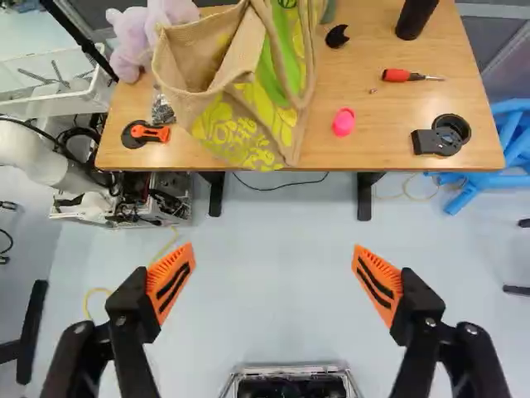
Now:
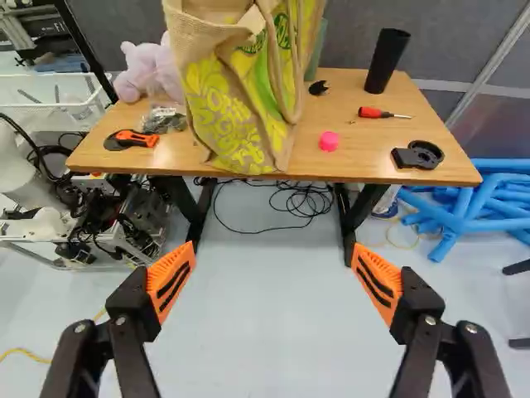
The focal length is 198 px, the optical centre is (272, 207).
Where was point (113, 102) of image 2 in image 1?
[114, 79]
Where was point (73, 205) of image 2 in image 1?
[108, 184]
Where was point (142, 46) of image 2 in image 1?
[128, 13]
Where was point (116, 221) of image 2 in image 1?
[149, 197]
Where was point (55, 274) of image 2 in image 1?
[109, 232]
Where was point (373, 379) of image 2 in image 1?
[370, 308]
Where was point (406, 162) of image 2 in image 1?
[424, 149]
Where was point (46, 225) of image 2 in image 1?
[93, 205]
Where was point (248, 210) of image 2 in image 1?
hidden
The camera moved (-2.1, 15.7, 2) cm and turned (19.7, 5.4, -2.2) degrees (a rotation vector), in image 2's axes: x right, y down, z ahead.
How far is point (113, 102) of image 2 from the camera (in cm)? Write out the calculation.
In image 1: (114, 79)
Lens distortion: small
With the camera's turn undone = (114, 79) rotated by (-19.7, -5.4, 2.2) degrees = (112, 149)
Disparity in y = 149 − 102 = 47 px
Pixels from centre = 149 − 207 = -58 px
Depth = (focal length × move down − pixels from centre × move ahead) / disparity = (198 × 15.7 − (-58) × 2) / 47 = (3108.6 − (-116)) / 47 = 3224.6 / 47 = 68.6 cm
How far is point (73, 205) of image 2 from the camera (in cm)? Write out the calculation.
In image 1: (108, 184)
Lens distortion: small
With the camera's turn undone = (108, 184) rotated by (-19.7, -5.4, 2.2) degrees = (71, 247)
Disparity in y = 247 − 205 = 42 px
Pixels from centre = 247 − 207 = 40 px
Depth = (focal length × move down − pixels from centre × move ahead) / disparity = (198 × 15.7 − 40 × 2) / 42 = (3108.6 − 80) / 42 = 3028.6 / 42 = 72.1 cm
